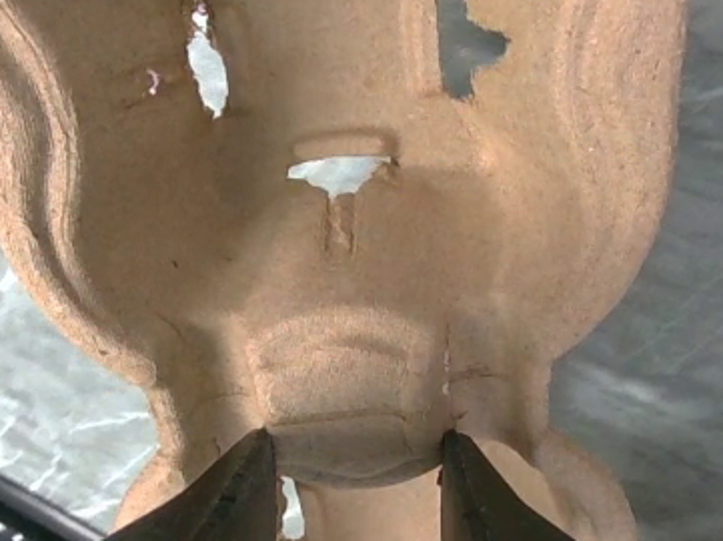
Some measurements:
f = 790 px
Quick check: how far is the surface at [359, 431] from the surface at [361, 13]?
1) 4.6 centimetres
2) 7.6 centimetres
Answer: 2
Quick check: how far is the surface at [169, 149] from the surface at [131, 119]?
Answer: 1.0 centimetres.
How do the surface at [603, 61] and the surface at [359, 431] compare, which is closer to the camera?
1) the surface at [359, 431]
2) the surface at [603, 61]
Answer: 2
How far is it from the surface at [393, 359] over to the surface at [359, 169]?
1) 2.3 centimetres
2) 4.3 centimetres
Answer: 2
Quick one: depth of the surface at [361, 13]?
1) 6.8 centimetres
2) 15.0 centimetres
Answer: 2
